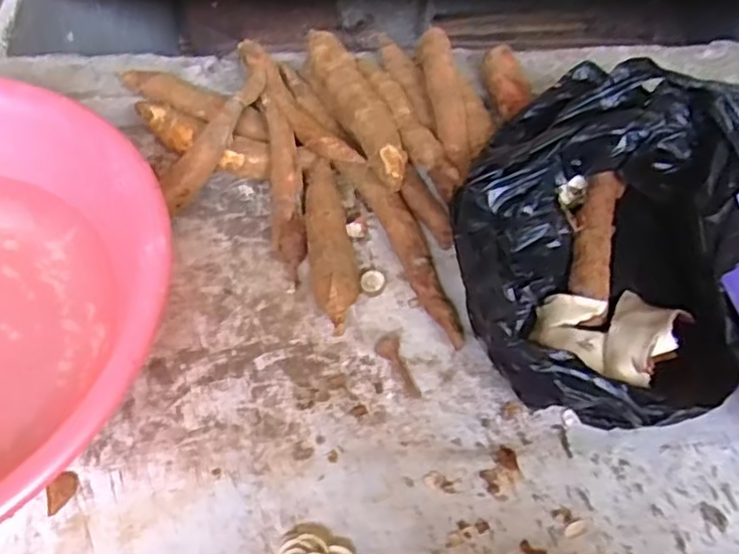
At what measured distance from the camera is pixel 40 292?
1.793 ft

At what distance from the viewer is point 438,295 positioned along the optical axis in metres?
0.566

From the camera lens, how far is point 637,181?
0.614 m

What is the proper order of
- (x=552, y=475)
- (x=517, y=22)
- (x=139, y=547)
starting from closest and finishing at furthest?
(x=139, y=547) < (x=552, y=475) < (x=517, y=22)

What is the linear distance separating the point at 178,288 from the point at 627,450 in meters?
0.368

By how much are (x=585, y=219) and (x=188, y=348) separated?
352 mm

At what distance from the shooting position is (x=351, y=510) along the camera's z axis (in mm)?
477

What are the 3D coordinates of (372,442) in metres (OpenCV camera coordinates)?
(0.001, 0.121, 0.507)

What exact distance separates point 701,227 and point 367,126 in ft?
0.895

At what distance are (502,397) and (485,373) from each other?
23 millimetres

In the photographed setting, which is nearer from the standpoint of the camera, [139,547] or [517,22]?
[139,547]

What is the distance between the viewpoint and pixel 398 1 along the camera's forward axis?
154.1cm

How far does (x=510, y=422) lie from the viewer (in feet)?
1.724

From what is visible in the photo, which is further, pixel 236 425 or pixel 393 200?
pixel 393 200

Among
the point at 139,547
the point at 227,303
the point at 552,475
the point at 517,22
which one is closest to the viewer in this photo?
the point at 139,547

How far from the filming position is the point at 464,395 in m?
0.538

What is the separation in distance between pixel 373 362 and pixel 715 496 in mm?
251

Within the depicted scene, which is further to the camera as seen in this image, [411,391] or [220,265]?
[220,265]

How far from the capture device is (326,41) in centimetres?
66.6

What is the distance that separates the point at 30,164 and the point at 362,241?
289 mm

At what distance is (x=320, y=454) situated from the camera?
500 mm

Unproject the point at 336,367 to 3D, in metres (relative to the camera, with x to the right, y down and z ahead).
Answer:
(-0.027, 0.071, 0.546)

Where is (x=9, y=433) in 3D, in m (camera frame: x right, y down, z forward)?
(-0.260, 0.114, 0.478)
